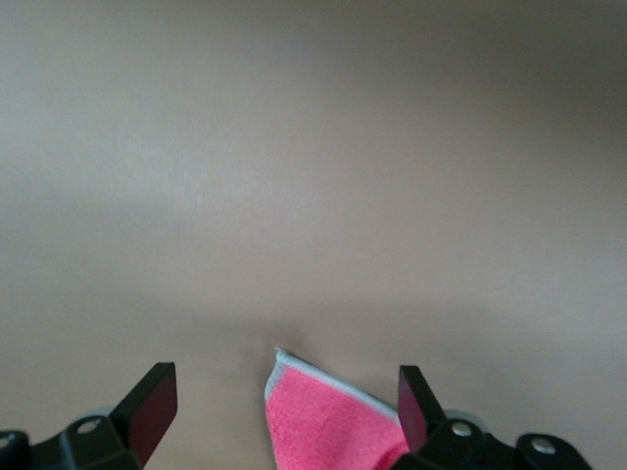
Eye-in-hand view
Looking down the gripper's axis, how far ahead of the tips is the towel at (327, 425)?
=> 53 mm.
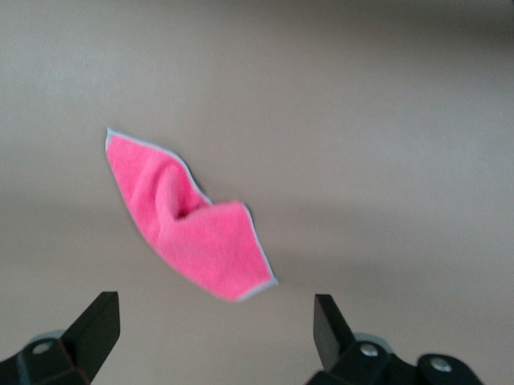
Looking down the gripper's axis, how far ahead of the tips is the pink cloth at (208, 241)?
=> 265 mm.
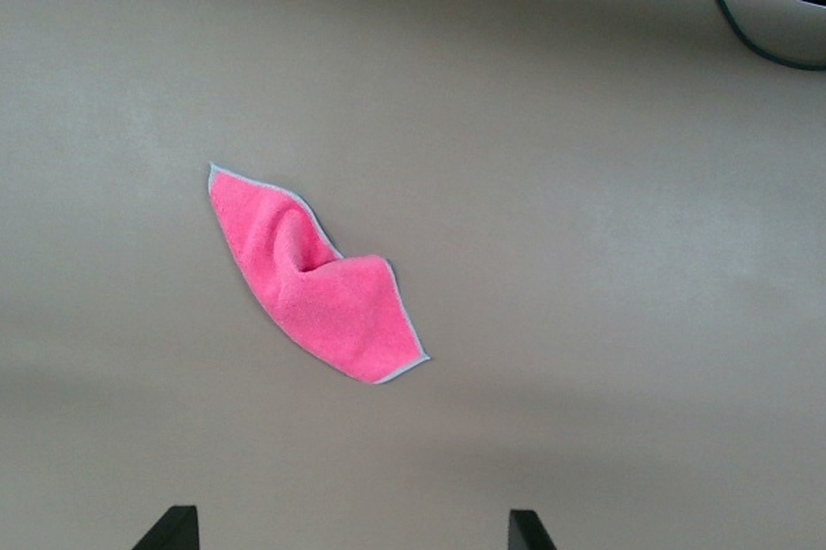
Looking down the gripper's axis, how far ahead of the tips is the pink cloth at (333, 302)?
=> 388 mm.
